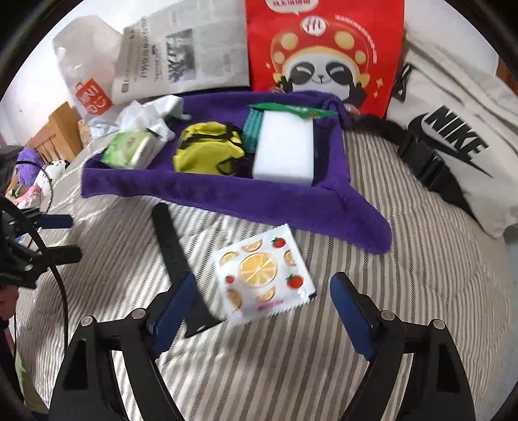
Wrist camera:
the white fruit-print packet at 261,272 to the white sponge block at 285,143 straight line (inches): 4.4
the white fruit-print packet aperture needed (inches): 2.6
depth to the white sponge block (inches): 6.6
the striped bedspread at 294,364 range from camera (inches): 4.1
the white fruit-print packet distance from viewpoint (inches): 5.7
